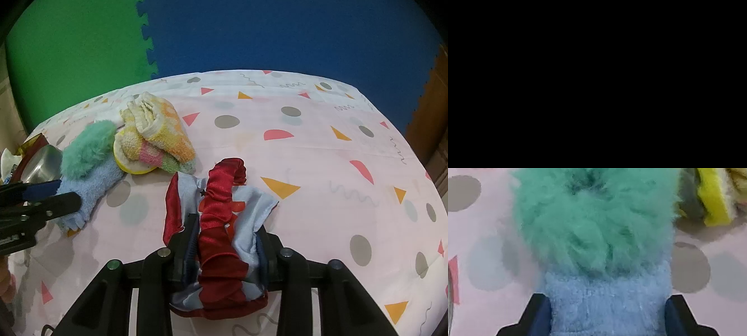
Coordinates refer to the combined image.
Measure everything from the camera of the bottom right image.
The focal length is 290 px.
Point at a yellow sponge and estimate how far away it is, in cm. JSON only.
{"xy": [713, 194], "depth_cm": 14.0}
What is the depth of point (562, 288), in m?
0.12
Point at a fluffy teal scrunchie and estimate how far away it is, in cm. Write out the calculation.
Location: (595, 194)
Opposite edges: (515, 197), (675, 206)
Size in the image = sqrt((675 - 515)^2 + (206 - 197)^2) = 160 px
Physical size ≈ 7.2 cm
Depth = focal length * physical size / size in the image = 290 * 7.2 / 160 = 13.1 cm
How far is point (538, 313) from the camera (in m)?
0.10
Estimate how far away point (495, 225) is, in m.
0.16
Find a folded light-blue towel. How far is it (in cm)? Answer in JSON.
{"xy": [607, 322], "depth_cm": 11.0}
